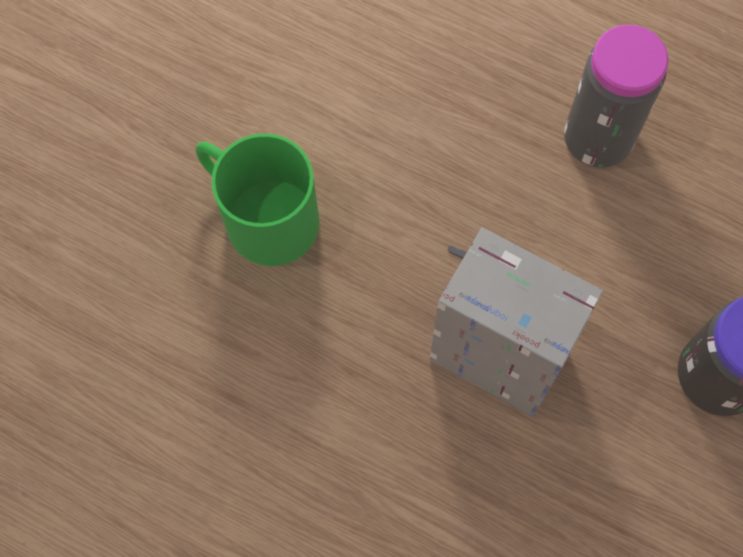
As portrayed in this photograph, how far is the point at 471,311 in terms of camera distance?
2.685 feet

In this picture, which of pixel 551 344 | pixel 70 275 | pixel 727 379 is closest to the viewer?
pixel 551 344

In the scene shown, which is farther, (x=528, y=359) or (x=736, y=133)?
(x=736, y=133)

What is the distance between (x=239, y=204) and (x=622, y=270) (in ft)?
1.149

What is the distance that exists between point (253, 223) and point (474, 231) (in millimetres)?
213

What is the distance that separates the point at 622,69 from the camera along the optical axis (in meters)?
0.903

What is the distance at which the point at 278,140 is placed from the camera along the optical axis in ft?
3.111

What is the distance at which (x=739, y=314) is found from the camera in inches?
34.04

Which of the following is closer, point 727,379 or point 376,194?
point 727,379

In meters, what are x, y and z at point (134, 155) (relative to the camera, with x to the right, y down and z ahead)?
(-0.220, -0.114, 1.046)

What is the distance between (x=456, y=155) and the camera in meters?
1.043

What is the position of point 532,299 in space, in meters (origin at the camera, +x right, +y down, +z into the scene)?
(0.118, 0.016, 0.821)

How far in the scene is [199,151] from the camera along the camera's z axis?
969 mm

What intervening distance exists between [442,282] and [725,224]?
26.3 cm

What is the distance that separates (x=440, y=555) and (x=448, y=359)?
0.530 feet

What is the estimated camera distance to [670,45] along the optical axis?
1.079 meters

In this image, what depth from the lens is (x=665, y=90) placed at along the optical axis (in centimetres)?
106.3
